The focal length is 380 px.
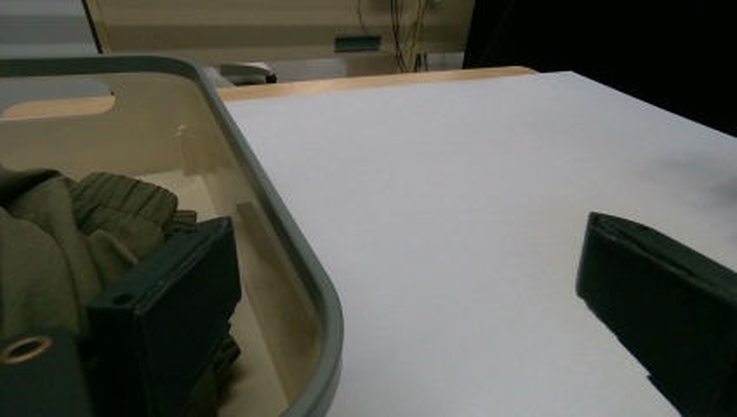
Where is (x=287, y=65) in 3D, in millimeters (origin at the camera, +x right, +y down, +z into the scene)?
(-483, -854, 2237)

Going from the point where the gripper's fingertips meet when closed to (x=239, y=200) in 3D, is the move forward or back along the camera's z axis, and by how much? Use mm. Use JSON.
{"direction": "forward", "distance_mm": 75}

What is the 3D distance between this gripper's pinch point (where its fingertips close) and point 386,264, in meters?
0.137

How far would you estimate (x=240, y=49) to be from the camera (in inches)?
54.44

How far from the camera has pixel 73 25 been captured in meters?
1.091

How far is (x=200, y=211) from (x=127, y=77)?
0.100 m

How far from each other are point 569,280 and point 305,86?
16.63 inches

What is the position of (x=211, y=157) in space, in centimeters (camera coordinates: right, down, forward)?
(-10.4, -3.4, 24.9)

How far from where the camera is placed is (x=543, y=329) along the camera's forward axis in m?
0.219

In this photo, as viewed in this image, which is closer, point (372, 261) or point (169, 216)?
point (169, 216)

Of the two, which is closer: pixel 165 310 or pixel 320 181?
pixel 165 310

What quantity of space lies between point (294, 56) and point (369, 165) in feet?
4.319

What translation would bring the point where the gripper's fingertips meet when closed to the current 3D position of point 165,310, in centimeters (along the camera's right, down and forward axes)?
(-4.4, 1.0, -5.1)

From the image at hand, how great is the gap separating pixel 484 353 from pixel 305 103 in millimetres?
339

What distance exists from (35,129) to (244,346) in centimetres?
20.0

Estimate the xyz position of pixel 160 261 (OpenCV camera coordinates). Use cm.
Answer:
(-3.9, 1.0, 7.0)

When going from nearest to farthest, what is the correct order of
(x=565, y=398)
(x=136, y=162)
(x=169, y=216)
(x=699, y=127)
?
(x=169, y=216) → (x=565, y=398) → (x=136, y=162) → (x=699, y=127)

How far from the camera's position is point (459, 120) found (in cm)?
44.9

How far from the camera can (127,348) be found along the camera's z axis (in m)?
0.058

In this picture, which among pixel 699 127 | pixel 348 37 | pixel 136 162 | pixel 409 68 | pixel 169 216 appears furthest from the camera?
pixel 409 68

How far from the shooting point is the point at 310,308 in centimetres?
11.9

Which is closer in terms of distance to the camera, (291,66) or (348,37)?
(348,37)

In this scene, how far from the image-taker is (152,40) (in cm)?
123.2

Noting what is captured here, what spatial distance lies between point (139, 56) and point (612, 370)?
343mm

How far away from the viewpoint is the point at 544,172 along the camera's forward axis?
0.371 meters

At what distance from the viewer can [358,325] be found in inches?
8.22

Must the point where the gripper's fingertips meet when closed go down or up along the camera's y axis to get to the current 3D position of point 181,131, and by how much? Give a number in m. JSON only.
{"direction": "up", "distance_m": 0.064}
